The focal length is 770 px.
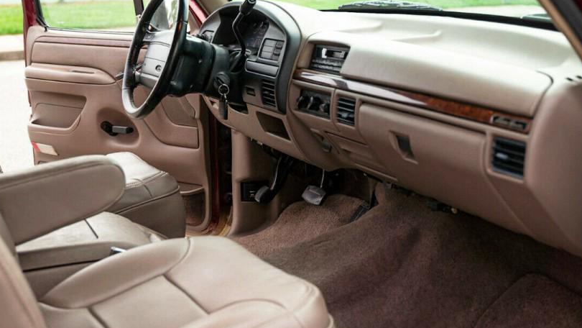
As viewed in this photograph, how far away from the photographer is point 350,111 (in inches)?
89.4

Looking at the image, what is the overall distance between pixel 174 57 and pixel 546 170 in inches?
50.8

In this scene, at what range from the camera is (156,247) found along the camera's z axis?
1.83 meters

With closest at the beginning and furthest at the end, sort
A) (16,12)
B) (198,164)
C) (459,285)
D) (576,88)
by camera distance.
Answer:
(576,88)
(459,285)
(198,164)
(16,12)

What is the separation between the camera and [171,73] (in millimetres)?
2493

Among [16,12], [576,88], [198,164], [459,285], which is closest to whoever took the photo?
[576,88]

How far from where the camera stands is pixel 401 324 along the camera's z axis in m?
2.41

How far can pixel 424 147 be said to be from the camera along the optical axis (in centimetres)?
198

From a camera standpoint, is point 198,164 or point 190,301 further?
point 198,164

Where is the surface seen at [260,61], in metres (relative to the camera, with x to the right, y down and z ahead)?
(-0.10, -0.35, 2.64)

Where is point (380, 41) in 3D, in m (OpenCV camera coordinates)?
(0.26, -0.35, 2.24)

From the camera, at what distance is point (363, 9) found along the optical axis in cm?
278

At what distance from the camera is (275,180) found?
3.12 metres

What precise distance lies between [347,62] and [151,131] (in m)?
1.24

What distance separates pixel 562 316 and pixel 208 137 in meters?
1.57

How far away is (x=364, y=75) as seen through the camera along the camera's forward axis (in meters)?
2.18

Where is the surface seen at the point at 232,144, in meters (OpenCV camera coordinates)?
(-0.24, -0.08, 3.16)

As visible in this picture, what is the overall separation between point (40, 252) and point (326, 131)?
100cm

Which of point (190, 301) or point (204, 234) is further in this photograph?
point (204, 234)

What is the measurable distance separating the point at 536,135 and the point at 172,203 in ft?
4.59

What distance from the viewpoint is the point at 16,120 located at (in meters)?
6.25

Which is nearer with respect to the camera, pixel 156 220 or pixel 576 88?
pixel 576 88

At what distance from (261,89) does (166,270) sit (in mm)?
1031
